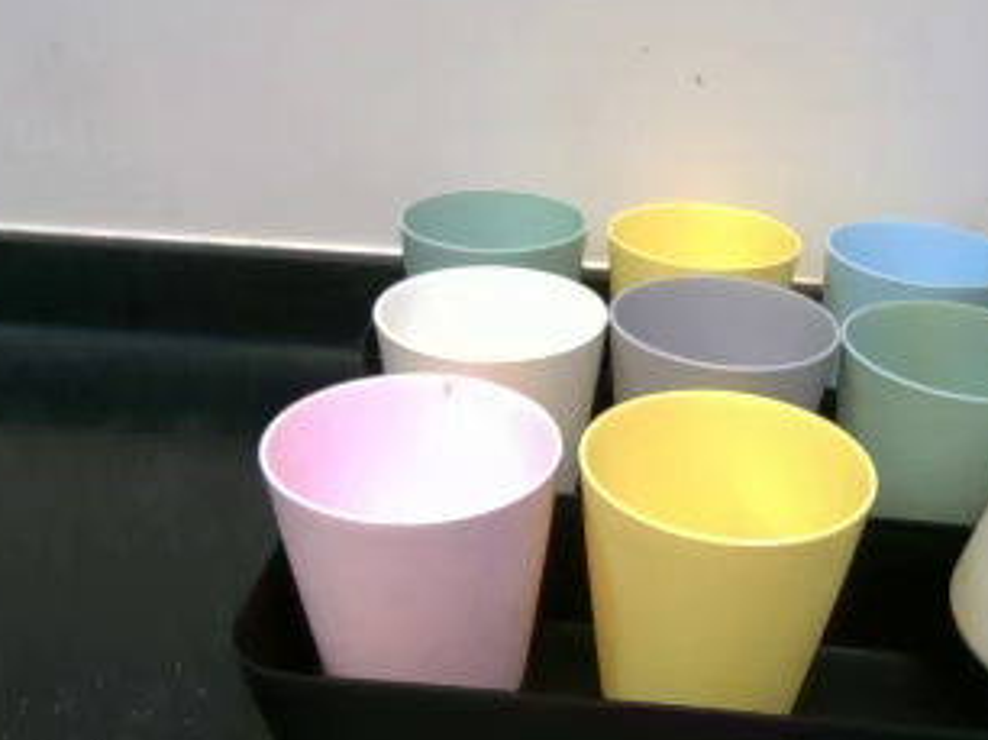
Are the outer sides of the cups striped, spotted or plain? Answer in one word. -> Plain
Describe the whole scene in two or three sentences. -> Several open-topped cups in pastel colours, including pink, yellow, white, grey, green and blue, are arranged in rows. The front ones sit in a black tray on a dark surface. A pale wall stands behind them.
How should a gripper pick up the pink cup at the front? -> Grip it gently by the rim or sides and lift it straight up so it doesn't knock its neighbours.
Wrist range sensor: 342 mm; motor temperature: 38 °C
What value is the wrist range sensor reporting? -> The wrist range sensor is reporting 342 mm.
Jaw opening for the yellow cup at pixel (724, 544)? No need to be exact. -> 7 centimeters.
